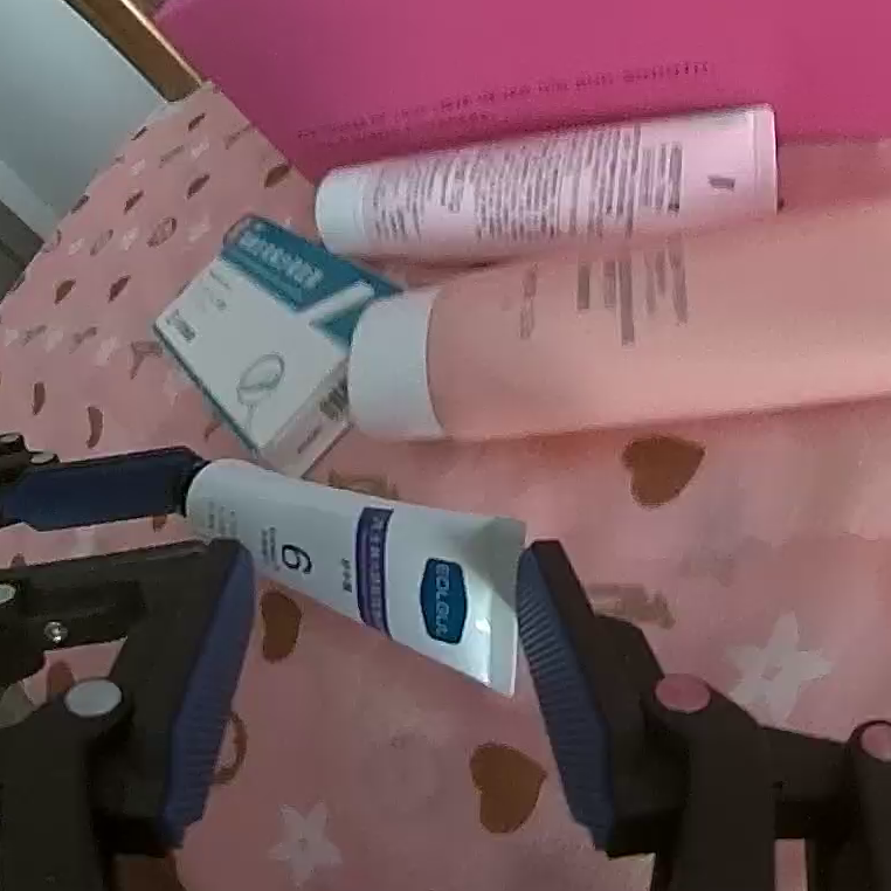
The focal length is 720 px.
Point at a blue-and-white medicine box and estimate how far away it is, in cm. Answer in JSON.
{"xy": [269, 335], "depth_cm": 23.3}
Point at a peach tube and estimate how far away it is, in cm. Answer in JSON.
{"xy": [738, 335], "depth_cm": 13.2}
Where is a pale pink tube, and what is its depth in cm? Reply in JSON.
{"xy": [546, 185], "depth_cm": 19.2}
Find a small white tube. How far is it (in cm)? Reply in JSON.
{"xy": [408, 580], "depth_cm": 13.0}
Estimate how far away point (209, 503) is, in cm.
17.5
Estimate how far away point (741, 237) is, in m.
0.143
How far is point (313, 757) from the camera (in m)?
0.152
